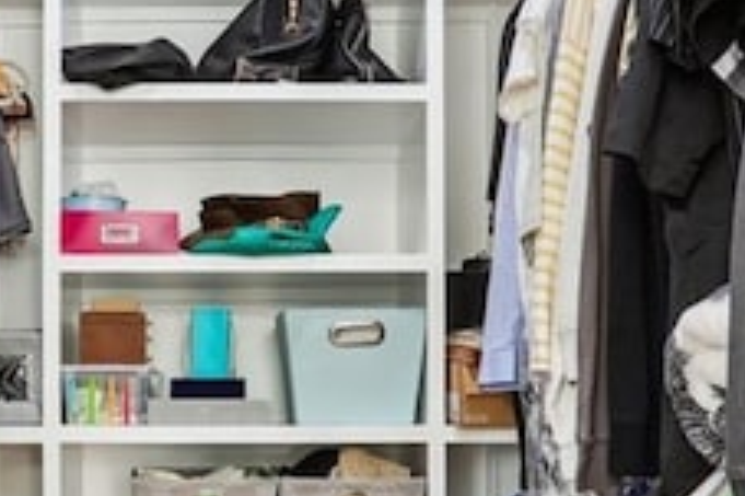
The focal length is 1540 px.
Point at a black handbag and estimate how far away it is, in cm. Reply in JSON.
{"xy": [297, 41], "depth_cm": 296.0}
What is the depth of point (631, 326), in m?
1.856
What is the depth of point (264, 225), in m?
3.015
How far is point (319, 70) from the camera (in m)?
3.008
